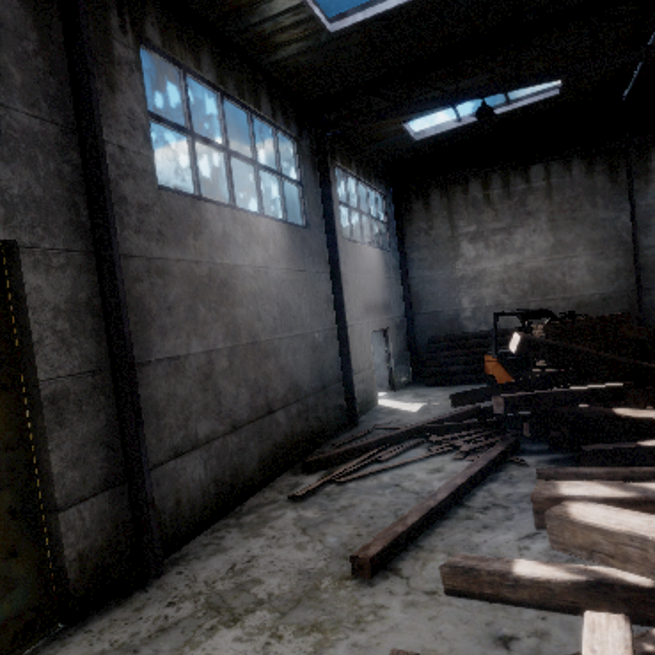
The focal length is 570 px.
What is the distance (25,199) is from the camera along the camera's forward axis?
579 cm

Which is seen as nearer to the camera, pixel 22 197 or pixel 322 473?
pixel 22 197

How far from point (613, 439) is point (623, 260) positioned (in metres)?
12.6

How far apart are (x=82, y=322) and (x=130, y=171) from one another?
221cm

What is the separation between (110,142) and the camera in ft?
23.2

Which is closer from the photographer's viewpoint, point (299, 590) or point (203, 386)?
point (299, 590)

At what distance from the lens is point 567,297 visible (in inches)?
779

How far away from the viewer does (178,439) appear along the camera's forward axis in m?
7.65

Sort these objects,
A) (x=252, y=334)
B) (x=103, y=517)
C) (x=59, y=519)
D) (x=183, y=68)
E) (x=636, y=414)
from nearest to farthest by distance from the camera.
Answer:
(x=59, y=519) < (x=103, y=517) < (x=636, y=414) < (x=183, y=68) < (x=252, y=334)

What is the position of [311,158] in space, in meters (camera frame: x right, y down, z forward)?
(-0.36, -3.98, 13.67)

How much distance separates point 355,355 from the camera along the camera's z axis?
1535cm

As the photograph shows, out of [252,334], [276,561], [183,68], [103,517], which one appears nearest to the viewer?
[103,517]

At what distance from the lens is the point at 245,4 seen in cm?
945

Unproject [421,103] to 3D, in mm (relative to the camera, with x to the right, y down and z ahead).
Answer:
(2165, -5077, 13126)

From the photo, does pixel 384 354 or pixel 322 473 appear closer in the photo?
pixel 322 473

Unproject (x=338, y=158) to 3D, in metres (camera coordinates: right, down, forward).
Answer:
(0.31, -4.56, 15.64)

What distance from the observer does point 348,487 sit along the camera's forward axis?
30.2ft

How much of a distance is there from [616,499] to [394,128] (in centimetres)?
1541

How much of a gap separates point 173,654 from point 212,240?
5.90 metres

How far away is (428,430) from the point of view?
1196 cm

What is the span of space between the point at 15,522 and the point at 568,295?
18581 millimetres

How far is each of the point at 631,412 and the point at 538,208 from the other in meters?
13.4

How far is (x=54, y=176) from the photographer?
6169mm
